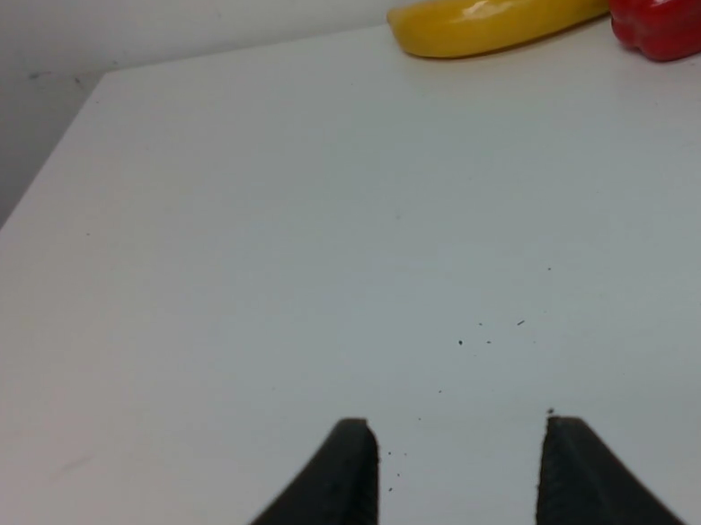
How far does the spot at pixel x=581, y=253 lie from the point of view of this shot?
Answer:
About 0.336 m.
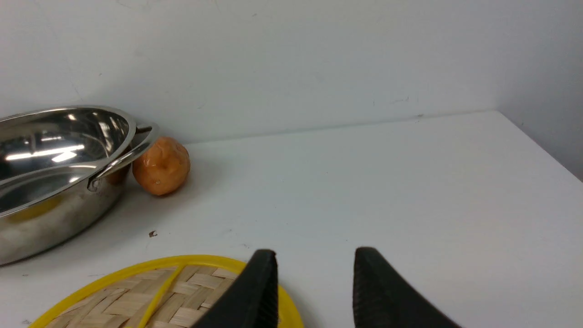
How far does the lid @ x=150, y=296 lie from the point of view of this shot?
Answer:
About 0.311 m.
